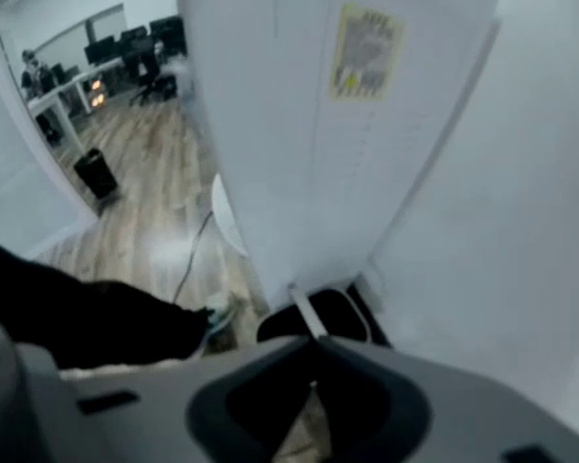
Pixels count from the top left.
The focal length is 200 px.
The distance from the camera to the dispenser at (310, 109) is 14.3 centimeters.
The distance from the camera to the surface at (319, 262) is 37.5 centimeters.
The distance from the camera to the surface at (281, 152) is 16.6 centimeters.
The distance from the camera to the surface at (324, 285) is 50.5 centimeters.
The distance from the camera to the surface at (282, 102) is 13.2 centimeters.
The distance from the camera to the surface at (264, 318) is 44.1 centimeters.
